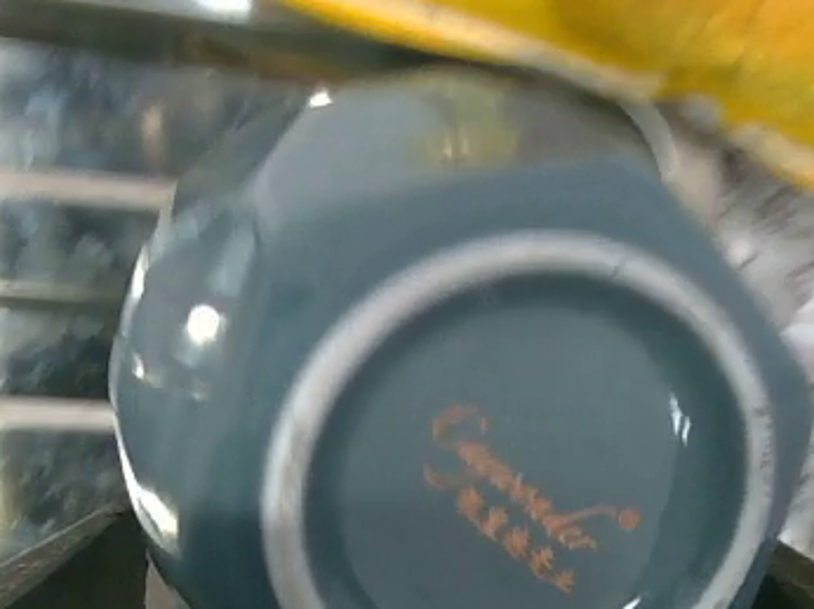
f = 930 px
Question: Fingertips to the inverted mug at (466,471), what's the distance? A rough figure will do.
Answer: Around 6 cm

